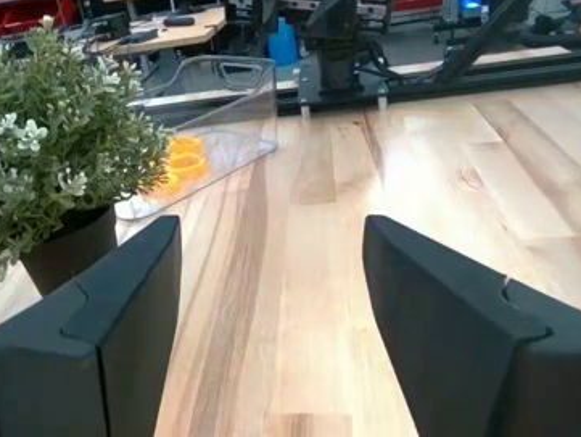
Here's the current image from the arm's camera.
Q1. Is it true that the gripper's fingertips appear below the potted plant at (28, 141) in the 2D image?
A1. Yes.

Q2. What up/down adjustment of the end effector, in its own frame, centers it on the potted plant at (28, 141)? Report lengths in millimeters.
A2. It's 46 millimeters down.

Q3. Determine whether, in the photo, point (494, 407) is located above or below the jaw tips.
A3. Point (494, 407) appears below the jaw tips in the photo.

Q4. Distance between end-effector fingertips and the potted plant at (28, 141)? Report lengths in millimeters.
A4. 242 millimeters, roughly.

